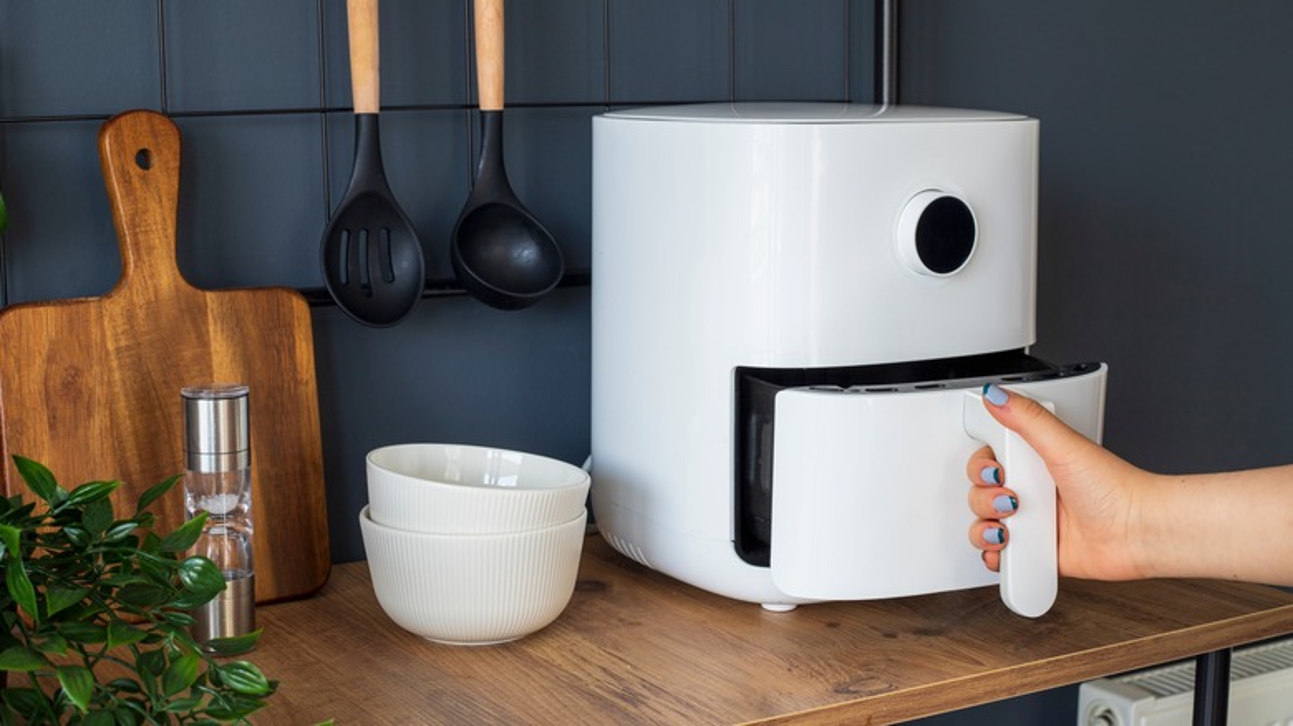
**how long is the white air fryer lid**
Approx. 0.24 meters

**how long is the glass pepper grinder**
Approx. 0.14 meters

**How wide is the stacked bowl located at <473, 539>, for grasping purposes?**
Approx. 0.12 meters

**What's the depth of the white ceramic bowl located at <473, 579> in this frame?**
Approx. 1.27 meters

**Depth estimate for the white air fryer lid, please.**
Approx. 1.33 meters

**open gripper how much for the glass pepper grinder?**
Approx. 0.04 meters

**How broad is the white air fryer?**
Approx. 0.26 meters

